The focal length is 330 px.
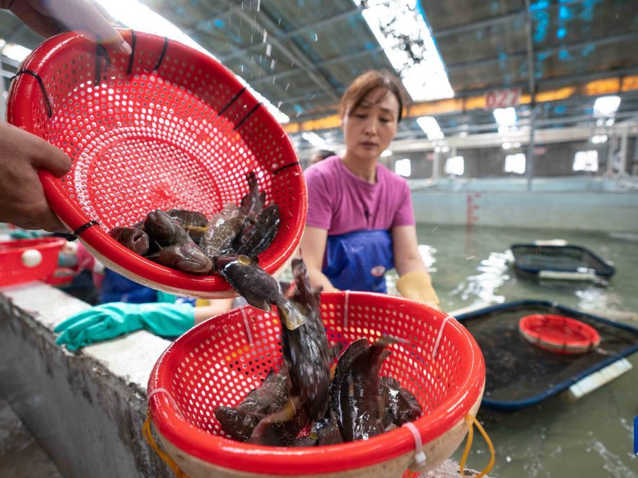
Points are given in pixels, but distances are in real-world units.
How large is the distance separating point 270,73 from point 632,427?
1205 cm

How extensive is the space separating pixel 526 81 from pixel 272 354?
13793 mm

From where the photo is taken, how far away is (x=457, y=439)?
671mm

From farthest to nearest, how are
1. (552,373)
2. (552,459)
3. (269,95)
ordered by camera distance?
1. (269,95)
2. (552,373)
3. (552,459)

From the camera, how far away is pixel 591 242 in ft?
26.8

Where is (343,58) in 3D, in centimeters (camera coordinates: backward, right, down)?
(-1010, 74, -546)

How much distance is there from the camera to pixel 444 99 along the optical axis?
13.6 m

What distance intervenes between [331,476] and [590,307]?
4.79 meters

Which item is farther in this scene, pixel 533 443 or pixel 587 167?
pixel 587 167

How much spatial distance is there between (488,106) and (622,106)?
8924 millimetres

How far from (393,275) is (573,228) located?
302 inches

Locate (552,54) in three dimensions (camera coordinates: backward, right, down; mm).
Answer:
(-9527, 6898, -5450)

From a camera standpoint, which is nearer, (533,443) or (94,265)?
(533,443)

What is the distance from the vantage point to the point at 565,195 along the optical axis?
9.74 meters

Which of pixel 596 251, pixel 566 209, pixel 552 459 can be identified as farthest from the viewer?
pixel 566 209

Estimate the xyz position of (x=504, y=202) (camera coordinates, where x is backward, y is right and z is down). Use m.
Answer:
(-10.68, 6.10, -1.18)

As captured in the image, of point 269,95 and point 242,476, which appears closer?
point 242,476

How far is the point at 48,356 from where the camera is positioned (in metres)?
2.00

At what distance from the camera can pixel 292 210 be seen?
4.42ft

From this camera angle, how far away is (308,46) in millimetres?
9684

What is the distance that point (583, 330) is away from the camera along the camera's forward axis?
2.83 meters

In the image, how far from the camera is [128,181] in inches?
55.3

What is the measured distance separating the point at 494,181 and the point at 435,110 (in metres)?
6.60
